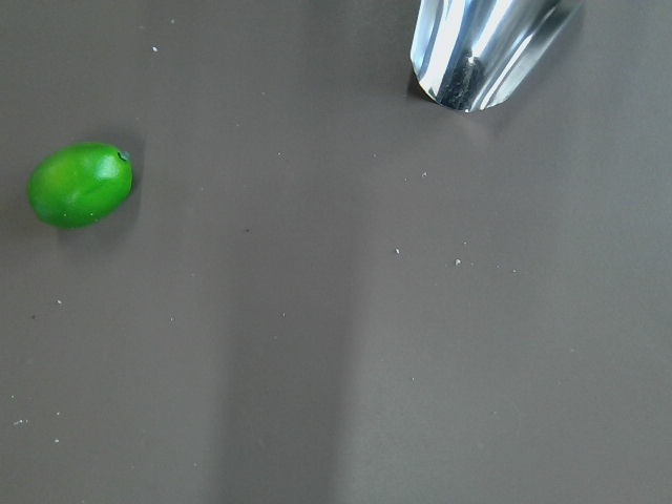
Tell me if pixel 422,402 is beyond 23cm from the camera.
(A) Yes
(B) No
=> (A) Yes
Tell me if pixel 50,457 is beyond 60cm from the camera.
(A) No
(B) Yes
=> (A) No
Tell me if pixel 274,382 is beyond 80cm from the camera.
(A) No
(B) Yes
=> (A) No
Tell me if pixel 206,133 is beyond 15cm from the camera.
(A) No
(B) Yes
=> (B) Yes
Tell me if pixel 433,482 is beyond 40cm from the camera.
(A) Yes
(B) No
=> (B) No
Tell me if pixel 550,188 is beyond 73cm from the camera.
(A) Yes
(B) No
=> (B) No
